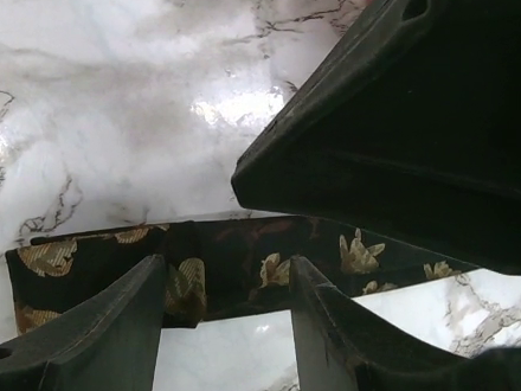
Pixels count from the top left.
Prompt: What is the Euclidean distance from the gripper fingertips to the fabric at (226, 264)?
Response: 4.5 centimetres.

